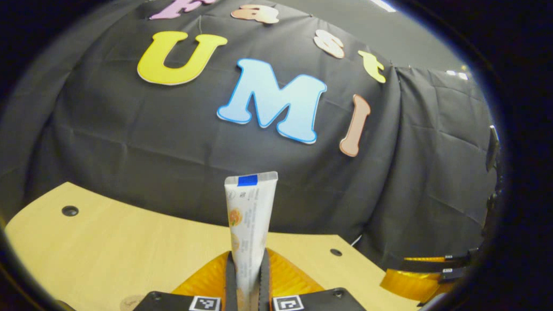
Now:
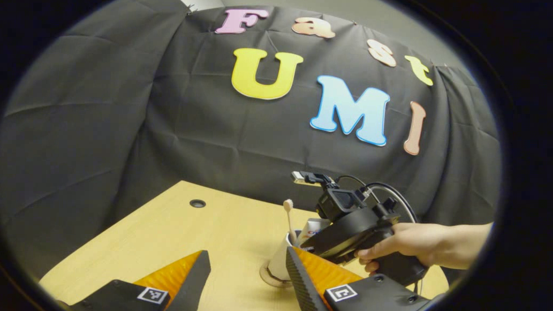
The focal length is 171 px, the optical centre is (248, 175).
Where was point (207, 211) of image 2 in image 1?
[78, 220]
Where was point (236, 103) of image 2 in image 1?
[136, 90]
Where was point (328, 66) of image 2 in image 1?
[257, 50]
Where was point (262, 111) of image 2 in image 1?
[162, 99]
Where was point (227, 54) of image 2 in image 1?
[146, 38]
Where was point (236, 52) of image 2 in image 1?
[156, 35]
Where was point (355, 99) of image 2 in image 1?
[281, 86]
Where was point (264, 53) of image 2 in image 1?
[185, 35]
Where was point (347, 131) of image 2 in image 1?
[264, 124]
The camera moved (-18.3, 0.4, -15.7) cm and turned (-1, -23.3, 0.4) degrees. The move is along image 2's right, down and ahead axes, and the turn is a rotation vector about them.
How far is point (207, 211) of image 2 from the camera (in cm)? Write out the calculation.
In image 1: (78, 220)
Lens distortion: too large to triangulate
Depth by eye ≈ 60.2 cm
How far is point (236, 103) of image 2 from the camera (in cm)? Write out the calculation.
In image 1: (136, 90)
Lens distortion: too large to triangulate
Depth by eye ≈ 83.8 cm
